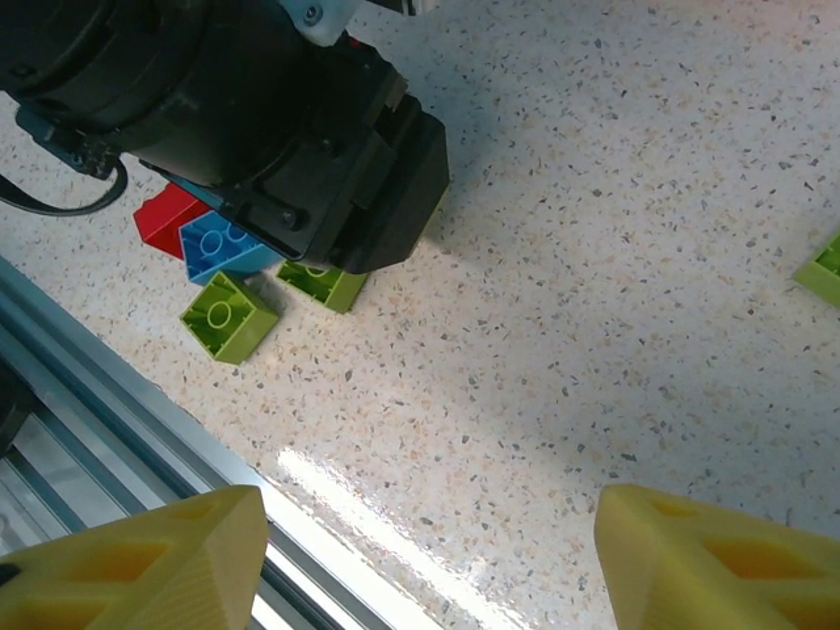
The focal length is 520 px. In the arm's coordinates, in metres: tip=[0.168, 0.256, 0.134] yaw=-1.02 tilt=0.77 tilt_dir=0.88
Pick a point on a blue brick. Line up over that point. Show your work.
Blue brick: at (214, 243)
Spot straight below the gripper: (520, 479)
Offset right in the image ≈ -0.144 m
Offset up in the image ≈ 0.115 m
Image right, in the arm's axes = (cos(yaw), sin(yaw)) = (cos(-1.02), sin(-1.02)) = (0.523, -0.852)
Image up, in the arm's axes = (-sin(yaw), cos(yaw)) = (0.852, 0.523)
Move = offset right · image right + offset up · image up = -0.144 · (0.523, -0.852) + 0.115 · (0.852, 0.523) = (0.023, 0.183) m
New position = tip + move = (0.168, 0.256) + (0.023, 0.183) = (0.191, 0.439) m
Distance to move = √(0.023² + 0.183²) = 0.184 m
Lined up before moving (within 0.02 m)? 0.184 ≥ 0.02, so no
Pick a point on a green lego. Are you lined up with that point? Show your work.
Green lego: at (229, 320)
Spot straight below the gripper: (520, 479)
Offset right in the image ≈ -0.128 m
Offset up in the image ≈ 0.072 m
Image right, in the arm's axes = (cos(yaw), sin(yaw)) = (cos(-1.02), sin(-1.02)) = (0.523, -0.852)
Image up, in the arm's axes = (-sin(yaw), cos(yaw)) = (0.852, 0.523)
Move = offset right · image right + offset up · image up = -0.128 · (0.523, -0.852) + 0.072 · (0.852, 0.523) = (-0.006, 0.147) m
New position = tip + move = (0.168, 0.256) + (-0.006, 0.147) = (0.162, 0.403) m
Distance to move = √((-0.006)² + 0.147²) = 0.147 m
Lined up (within 0.02 m)? 0.147 ≥ 0.02, so no
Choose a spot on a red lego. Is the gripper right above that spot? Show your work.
Red lego: at (159, 219)
Spot straight below the gripper: (520, 479)
Offset right in the image ≈ -0.166 m
Offset up in the image ≈ 0.124 m
Image right, in the arm's axes = (cos(yaw), sin(yaw)) = (cos(-1.02), sin(-1.02)) = (0.523, -0.852)
Image up, in the arm's axes = (-sin(yaw), cos(yaw)) = (0.852, 0.523)
Move = offset right · image right + offset up · image up = -0.166 · (0.523, -0.852) + 0.124 · (0.852, 0.523) = (0.019, 0.206) m
New position = tip + move = (0.168, 0.256) + (0.019, 0.206) = (0.187, 0.462) m
Distance to move = √(0.019² + 0.206²) = 0.207 m
Lined up (within 0.02 m)? 0.207 ≥ 0.02, so no
